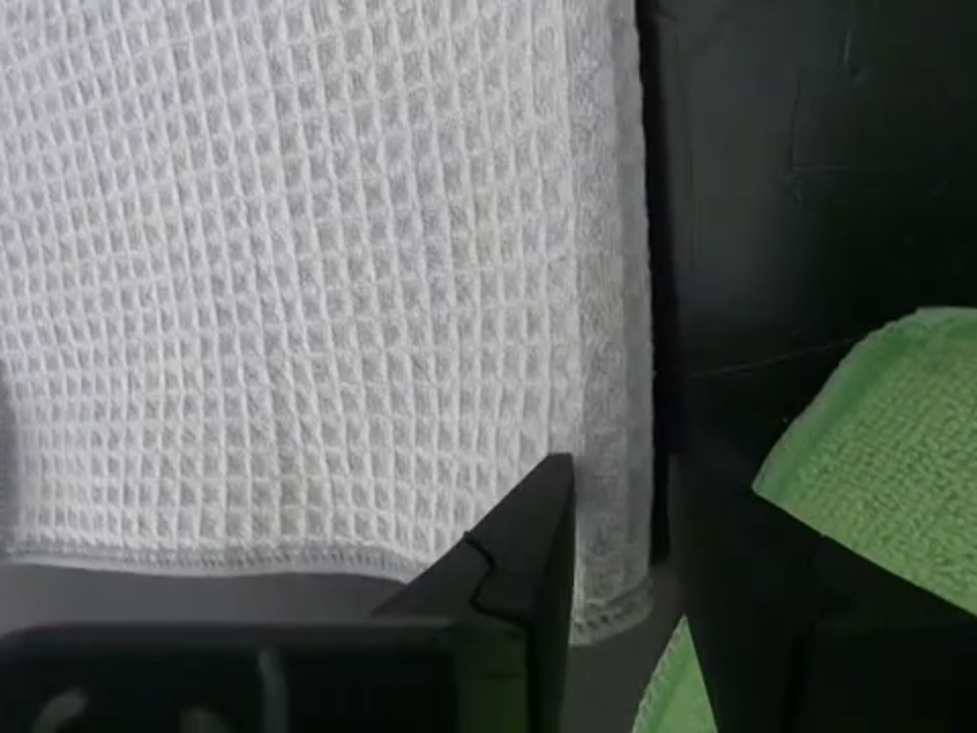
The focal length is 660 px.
Question: With respect to the picture, does the white waffle-weave microfiber towel seen at 294,196 head down or up to reach the green towel seen at 935,465?
Answer: down

Question: Based on the image, should the gripper go left or right to retreat from the white waffle-weave microfiber towel seen at 294,196?
Answer: right

Question: right or left: which way should the green towel seen at 935,465 be moved, in this photo, to come into line with the gripper?
Answer: left

